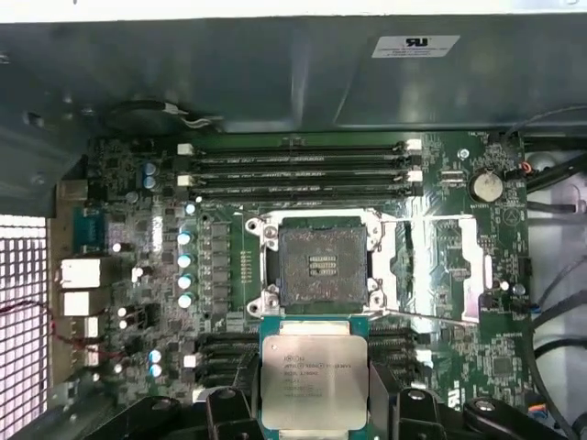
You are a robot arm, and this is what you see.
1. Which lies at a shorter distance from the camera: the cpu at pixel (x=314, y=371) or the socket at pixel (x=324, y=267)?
the cpu
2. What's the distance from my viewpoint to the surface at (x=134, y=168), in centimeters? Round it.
26 centimeters
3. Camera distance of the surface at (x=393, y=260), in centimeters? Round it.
26 centimeters
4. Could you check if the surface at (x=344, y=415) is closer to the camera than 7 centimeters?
no
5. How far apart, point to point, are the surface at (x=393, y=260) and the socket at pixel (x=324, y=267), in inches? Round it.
2 inches
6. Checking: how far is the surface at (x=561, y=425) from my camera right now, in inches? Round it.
10 inches
